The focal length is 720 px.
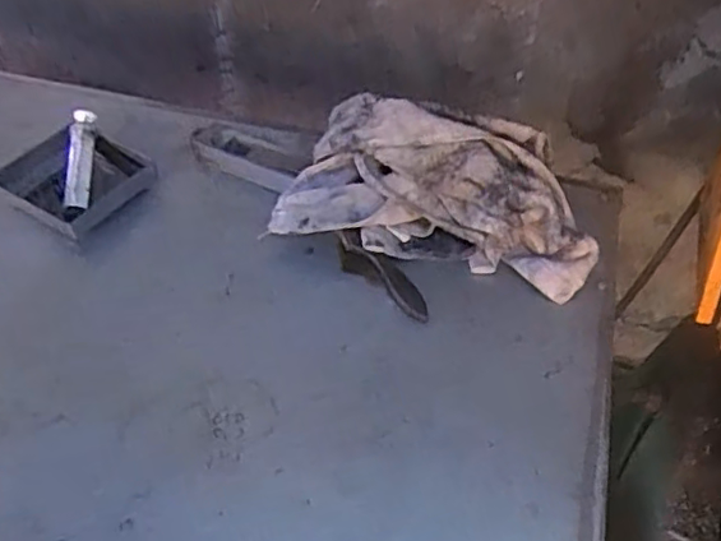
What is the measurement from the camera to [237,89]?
1598 mm

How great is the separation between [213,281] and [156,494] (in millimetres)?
203

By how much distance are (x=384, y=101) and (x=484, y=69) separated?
774mm

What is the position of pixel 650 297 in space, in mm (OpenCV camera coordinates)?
(656, 60, 1559)

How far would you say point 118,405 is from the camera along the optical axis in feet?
1.88

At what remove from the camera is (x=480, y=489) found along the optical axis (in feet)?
1.67

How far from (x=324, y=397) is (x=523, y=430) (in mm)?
160

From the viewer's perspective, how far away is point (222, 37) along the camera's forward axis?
4.954ft

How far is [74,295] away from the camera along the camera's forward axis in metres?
0.66

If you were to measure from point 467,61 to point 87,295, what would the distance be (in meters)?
0.98

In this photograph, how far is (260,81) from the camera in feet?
5.16

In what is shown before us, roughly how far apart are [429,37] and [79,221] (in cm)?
92.6

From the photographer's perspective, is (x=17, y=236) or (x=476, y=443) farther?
(x=17, y=236)

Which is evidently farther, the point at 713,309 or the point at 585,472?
the point at 713,309

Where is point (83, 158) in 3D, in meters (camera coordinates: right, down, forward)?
(-0.260, -0.103, 0.729)

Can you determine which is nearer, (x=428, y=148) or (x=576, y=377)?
(x=576, y=377)

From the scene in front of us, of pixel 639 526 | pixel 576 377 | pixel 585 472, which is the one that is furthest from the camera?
pixel 639 526

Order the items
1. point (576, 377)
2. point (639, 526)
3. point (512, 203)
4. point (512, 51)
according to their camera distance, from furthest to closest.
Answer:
point (512, 51) → point (639, 526) → point (512, 203) → point (576, 377)

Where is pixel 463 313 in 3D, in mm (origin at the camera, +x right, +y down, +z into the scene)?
(92, 38, 627)

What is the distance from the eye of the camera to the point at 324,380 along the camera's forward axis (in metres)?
0.57

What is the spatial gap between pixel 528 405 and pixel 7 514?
15.30 inches

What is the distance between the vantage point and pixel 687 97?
124.2cm

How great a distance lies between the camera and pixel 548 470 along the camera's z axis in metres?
0.52
